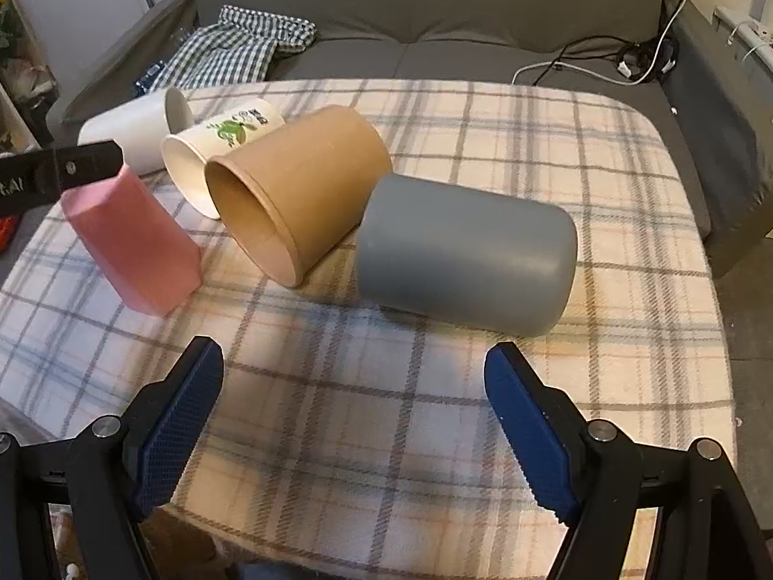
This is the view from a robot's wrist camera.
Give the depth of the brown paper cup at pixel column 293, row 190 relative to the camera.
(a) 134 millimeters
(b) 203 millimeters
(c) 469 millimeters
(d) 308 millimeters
b
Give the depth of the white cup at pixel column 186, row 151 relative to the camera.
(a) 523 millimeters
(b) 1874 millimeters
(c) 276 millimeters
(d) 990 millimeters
c
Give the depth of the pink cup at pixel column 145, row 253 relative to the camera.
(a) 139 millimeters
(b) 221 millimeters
b
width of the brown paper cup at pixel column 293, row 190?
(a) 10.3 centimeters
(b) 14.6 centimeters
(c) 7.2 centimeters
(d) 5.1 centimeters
c
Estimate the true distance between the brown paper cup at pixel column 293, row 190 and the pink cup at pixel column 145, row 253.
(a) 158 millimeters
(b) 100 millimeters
b
